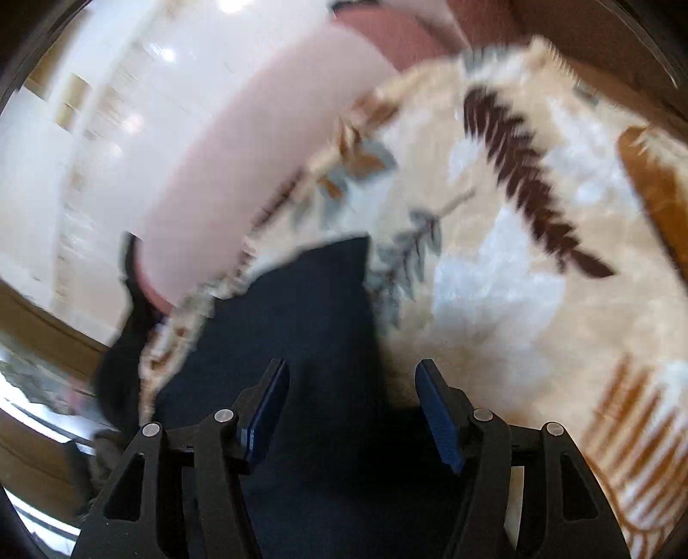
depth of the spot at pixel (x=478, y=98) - 180 mm
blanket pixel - (x=538, y=301)
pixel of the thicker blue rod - not in this picture
